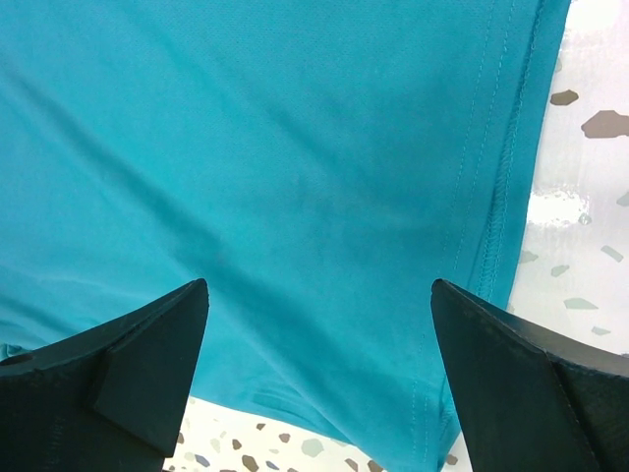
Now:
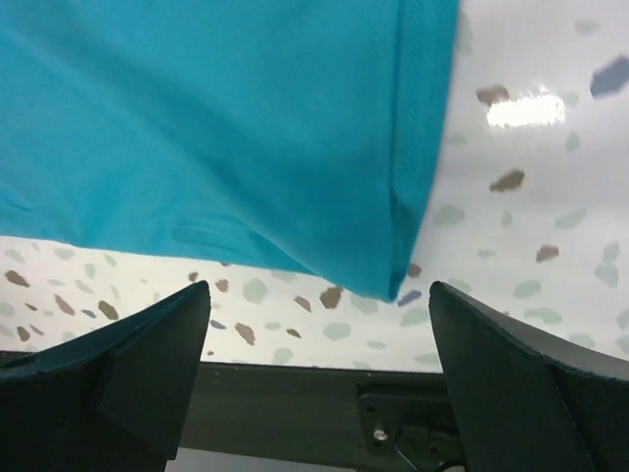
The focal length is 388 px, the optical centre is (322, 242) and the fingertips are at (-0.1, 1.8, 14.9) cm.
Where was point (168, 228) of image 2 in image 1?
[251, 392]
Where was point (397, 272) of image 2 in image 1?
[440, 460]
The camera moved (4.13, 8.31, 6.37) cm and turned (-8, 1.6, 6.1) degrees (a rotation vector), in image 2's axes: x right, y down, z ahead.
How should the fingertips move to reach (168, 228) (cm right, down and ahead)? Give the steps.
Same point in image 1: (251, 392)
Lens distortion: small
With the camera's turn undone = (251, 392) rotated by (8, -1.6, -6.1) degrees = (256, 340)
Parallax in y = 340 - 228 = 112 px
Pixels from centre = 340 - 242 = 98 px
Depth = (focal length * move down - pixels from centre * move ahead) / parallax = (388 * 8.31 - 98 * 6.37) / 112 = (3224.28 - 624.26) / 112 = 2600.02 / 112 = 23.2 cm
Right of the camera = (x - centre x) * depth / focal length = (168 - 322) * 23.2 / 388 = -9.2 cm
Down from the camera = (y - centre y) * depth / focal length = (228 - 242) * 23.2 / 388 = -0.8 cm
From the fingertips = (right, down, depth) - fingertips = (-9.2, -0.8, 23.2) - (-0.1, 1.8, 14.9) = (-9.1, -2.6, 8.3) cm
Would the fingertips close on that exact spot? no
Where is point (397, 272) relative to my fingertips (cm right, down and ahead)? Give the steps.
Same point in image 1: (440, 460)
Lens distortion: small
With the camera's turn undone = (440, 460) rotated by (8, -1.6, -6.1) degrees = (439, 380)
Parallax in y = 380 - 272 = 108 px
Pixels from centre = 380 - 242 = 138 px
Depth = (focal length * move down - pixels from centre * move ahead) / parallax = (388 * 8.31 - 138 * 6.37) / 108 = (3224.28 - 879.06) / 108 = 2345.22 / 108 = 21.7 cm
Right of the camera = (x - centre x) * depth / focal length = (397 - 322) * 21.7 / 388 = 4.2 cm
Down from the camera = (y - centre y) * depth / focal length = (272 - 242) * 21.7 / 388 = 1.7 cm
From the fingertips = (right, down, depth) - fingertips = (4.2, 1.7, 21.7) - (-0.1, 1.8, 14.9) = (4.3, -0.1, 6.8) cm
Would the fingertips close on that exact spot? no
